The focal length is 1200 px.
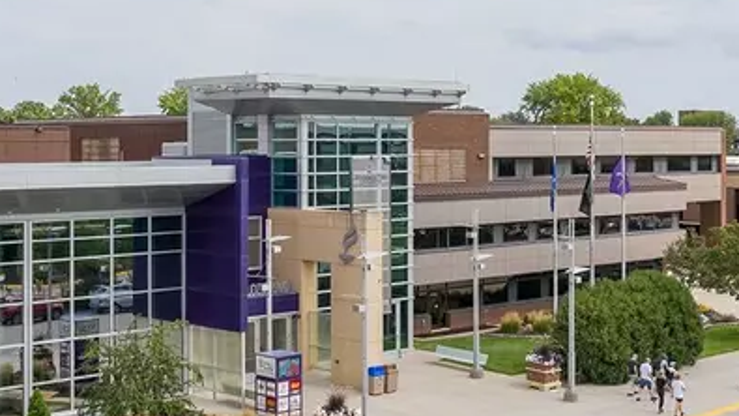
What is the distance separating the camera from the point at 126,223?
3585cm

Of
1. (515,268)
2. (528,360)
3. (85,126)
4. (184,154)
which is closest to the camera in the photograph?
(528,360)

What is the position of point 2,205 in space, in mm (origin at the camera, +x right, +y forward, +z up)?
(-9610, 31574, 72)

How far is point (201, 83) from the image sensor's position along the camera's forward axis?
4354 centimetres

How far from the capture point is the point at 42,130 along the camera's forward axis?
6116cm

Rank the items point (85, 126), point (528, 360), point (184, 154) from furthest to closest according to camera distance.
point (85, 126) → point (184, 154) → point (528, 360)

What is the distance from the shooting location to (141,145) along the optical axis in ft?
211

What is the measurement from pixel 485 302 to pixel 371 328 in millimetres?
17988

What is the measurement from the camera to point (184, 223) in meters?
38.0

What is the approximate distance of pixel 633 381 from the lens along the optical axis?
40.8m

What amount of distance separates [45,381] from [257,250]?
10.9 meters

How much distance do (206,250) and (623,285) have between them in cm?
1545

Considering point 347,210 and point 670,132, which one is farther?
point 670,132

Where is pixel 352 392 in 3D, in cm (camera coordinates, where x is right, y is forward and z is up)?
(-56, 4008, -618)

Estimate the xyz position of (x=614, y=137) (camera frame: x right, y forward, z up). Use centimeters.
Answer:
(1453, 7083, 416)

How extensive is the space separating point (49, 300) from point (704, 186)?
53128 mm

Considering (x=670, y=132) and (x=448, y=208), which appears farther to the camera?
(x=670, y=132)

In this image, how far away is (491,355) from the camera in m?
47.3

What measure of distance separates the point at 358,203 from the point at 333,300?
4457mm

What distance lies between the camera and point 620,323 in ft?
135

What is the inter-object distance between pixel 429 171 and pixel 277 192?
613 inches

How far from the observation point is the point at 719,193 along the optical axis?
256ft
